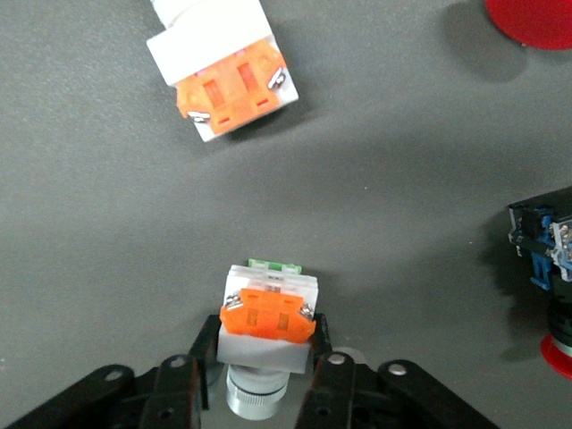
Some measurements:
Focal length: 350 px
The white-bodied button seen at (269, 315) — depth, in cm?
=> 13.5 centimetres
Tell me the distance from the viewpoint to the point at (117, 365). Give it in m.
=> 0.113 metres
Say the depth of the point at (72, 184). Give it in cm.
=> 14.8 centimetres
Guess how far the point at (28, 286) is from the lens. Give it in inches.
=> 6.4 inches
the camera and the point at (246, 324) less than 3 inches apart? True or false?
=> false
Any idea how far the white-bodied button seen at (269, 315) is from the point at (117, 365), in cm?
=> 5.5 centimetres
